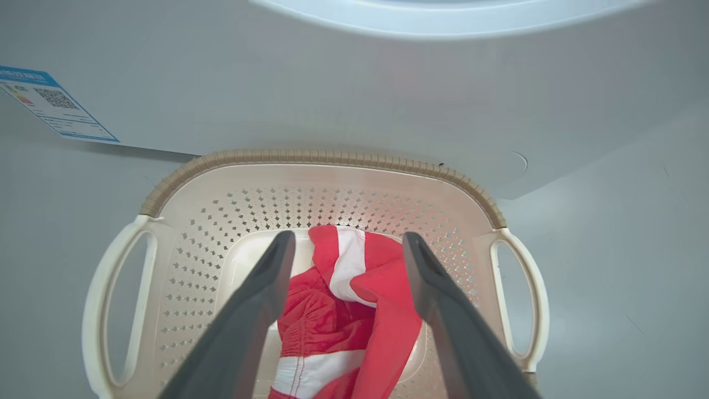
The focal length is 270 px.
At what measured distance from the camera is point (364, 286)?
218mm

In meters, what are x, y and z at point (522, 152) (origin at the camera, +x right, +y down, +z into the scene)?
(0.181, -0.043, 0.287)

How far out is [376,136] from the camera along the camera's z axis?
0.26 meters

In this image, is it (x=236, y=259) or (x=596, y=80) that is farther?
(x=236, y=259)

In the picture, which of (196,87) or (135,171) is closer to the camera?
(196,87)

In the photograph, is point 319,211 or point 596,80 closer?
point 596,80

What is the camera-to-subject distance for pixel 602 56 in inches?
6.45

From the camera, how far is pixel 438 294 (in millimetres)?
71

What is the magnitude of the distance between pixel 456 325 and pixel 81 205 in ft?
1.29

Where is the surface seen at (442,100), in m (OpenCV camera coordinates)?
(0.070, -0.072, 0.210)

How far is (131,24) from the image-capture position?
151mm

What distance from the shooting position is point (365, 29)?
0.16 metres

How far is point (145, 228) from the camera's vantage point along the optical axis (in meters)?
0.18

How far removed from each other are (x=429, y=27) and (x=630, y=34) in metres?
0.12

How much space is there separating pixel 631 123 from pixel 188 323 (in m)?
0.43

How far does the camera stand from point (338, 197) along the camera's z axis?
265 millimetres

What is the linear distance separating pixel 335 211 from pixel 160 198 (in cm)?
15.5
